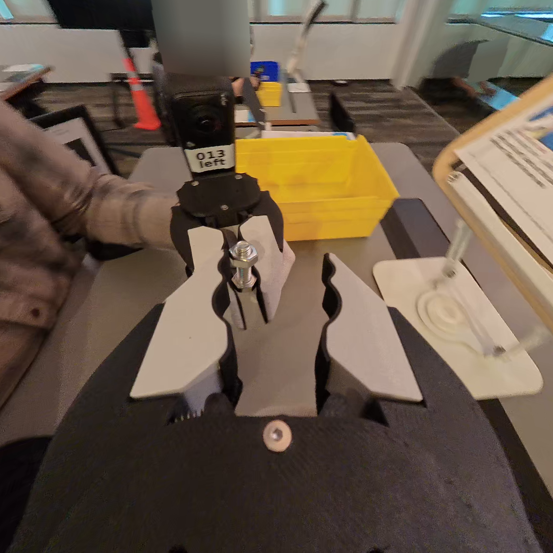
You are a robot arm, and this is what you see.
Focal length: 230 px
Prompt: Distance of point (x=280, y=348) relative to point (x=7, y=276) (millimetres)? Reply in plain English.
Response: It comes to 346 millimetres.

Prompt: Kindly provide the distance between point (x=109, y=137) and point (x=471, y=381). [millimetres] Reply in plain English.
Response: roughly 4008 millimetres

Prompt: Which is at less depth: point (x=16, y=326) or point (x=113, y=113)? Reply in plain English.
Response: Point (x=16, y=326) is closest.

